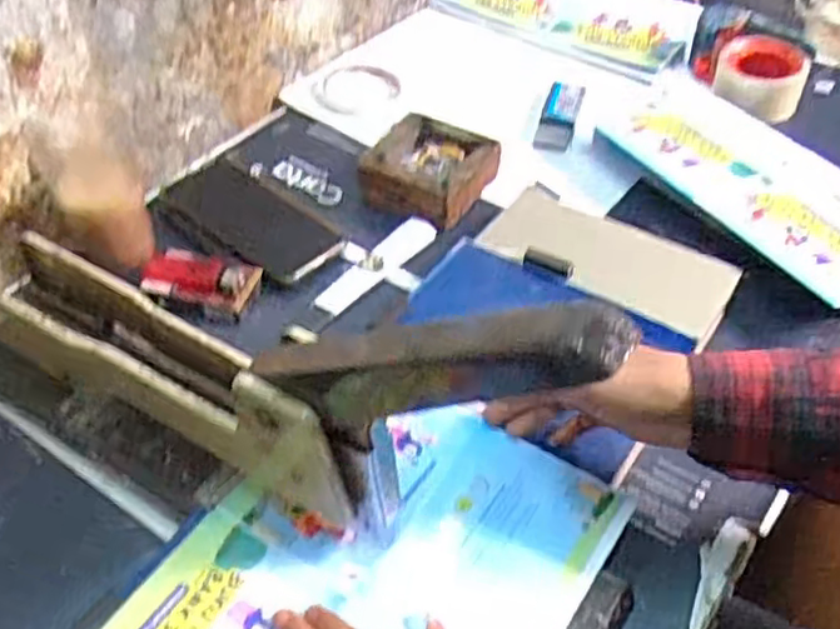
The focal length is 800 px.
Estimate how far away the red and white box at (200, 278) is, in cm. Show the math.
Endpoints: (142, 267), (255, 294)
True size ≈ 9.4 cm
Size in the image = √((255 - 142)² + (294 - 267)²) = 116 px
Distance = focal length × true size / size in the image = 800 × 9.4 / 116 = 64.8 cm
